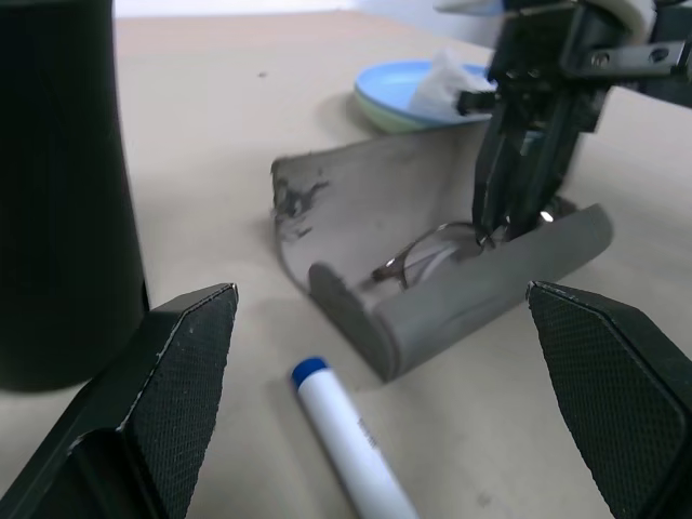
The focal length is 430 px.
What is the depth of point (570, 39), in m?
0.17
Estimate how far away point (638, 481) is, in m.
0.06
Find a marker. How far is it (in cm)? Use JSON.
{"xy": [378, 496], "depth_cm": 11.9}
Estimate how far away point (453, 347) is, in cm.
17.7
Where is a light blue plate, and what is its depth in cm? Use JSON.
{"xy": [385, 87], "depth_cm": 38.7}
